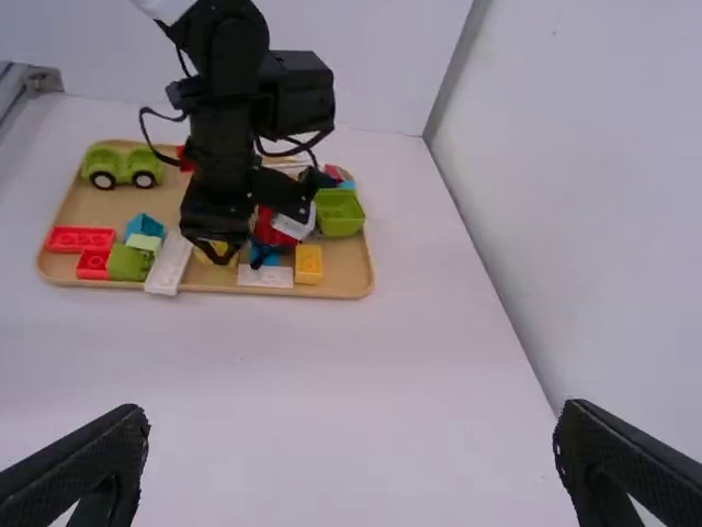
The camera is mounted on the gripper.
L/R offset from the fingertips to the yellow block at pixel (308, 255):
left by 0.056 m
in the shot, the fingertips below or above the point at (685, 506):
above
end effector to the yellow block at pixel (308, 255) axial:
0.415 m
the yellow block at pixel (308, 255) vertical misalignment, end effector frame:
down by 0.144 m
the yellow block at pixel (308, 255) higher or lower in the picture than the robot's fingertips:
higher
